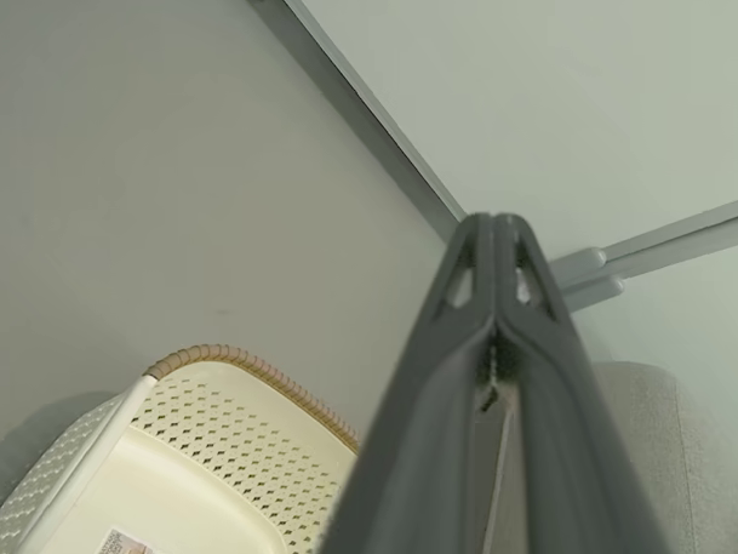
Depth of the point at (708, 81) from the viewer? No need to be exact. 658mm
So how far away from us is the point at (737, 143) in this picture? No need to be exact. 701mm
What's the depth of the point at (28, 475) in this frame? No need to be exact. 461mm
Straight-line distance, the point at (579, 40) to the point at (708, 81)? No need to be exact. 171mm
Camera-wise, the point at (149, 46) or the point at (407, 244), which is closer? the point at (149, 46)
